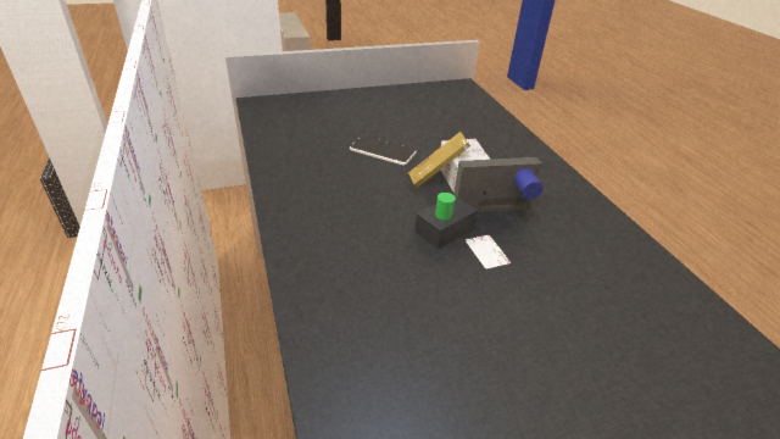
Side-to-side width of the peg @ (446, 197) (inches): 1.3 in
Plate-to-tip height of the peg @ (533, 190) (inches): 1.9 in
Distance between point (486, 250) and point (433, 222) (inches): 4.7 in
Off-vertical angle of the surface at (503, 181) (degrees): 0 degrees
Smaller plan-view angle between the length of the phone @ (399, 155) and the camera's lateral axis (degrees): 25 degrees
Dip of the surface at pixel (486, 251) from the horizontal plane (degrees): 0 degrees
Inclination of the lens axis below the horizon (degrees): 38 degrees
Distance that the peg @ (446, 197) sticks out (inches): 1.6 in
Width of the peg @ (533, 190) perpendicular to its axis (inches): 1.6 in
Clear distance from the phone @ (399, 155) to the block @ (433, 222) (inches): 8.2 in
